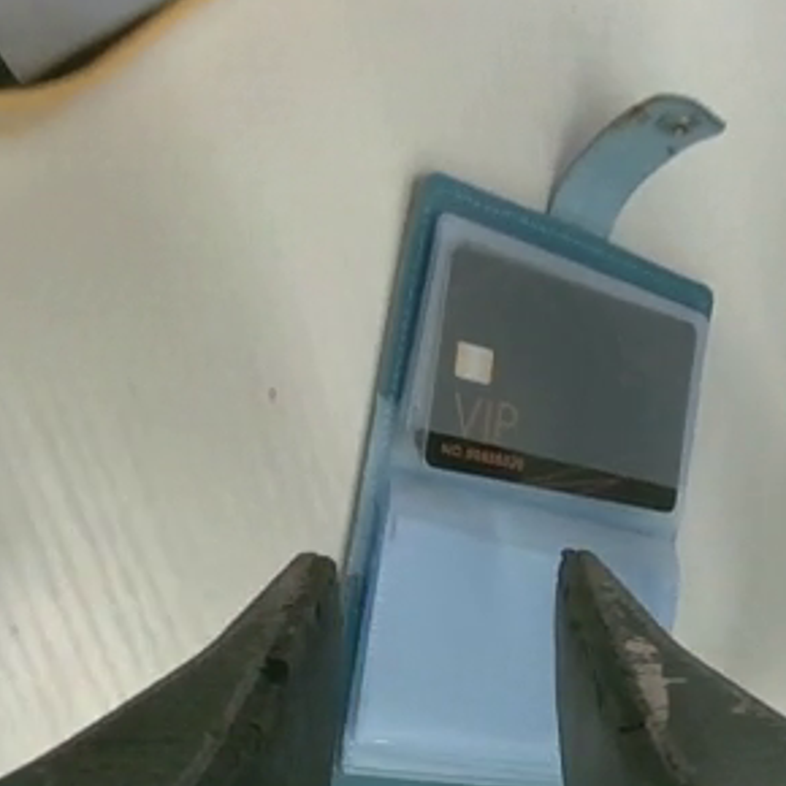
depth of the black VIP credit card located at (565,364)	30.1 cm
the black VIP credit card located at (565,364) - width	5.3 cm
